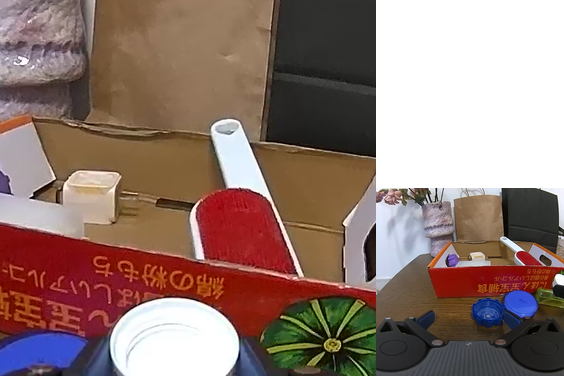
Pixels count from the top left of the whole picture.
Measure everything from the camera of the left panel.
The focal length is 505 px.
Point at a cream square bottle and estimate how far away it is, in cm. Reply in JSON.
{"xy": [93, 190], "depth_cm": 39.9}
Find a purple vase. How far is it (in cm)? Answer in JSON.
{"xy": [28, 24], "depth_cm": 47.1}
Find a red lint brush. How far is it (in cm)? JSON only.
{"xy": [245, 227], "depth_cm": 29.1}
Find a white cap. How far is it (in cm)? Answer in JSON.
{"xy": [174, 346], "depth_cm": 14.3}
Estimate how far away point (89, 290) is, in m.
0.232
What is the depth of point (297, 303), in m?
0.202
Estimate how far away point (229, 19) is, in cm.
44.9
